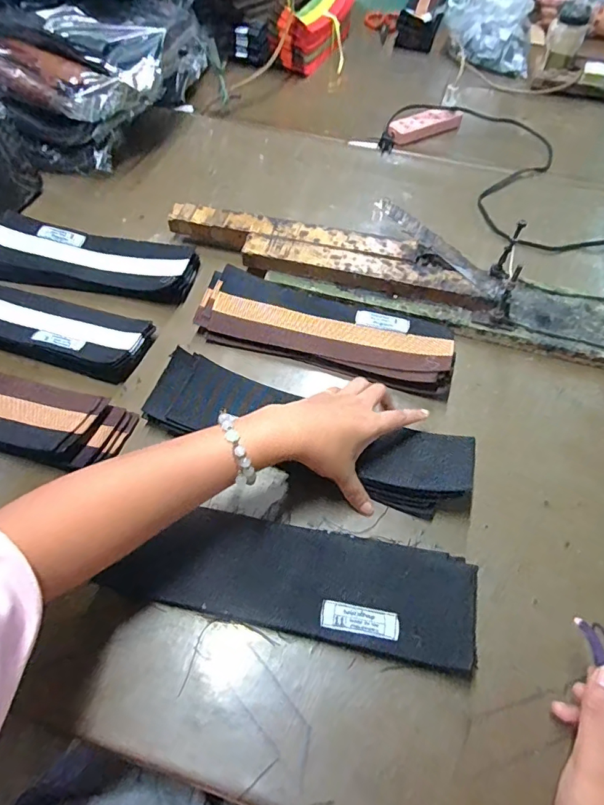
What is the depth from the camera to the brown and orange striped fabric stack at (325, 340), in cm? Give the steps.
Edges: (202, 297), (453, 368)
True span parallel to the image plane: about 30.6 cm
Span in the image = sqrt((453 - 202)^2 + (368 - 297)^2) = 261 px
Focal length: about 460 px
Distance from the camera = focal length * true span / span in the image = 460 * 30.6 / 261 = 53.9 cm
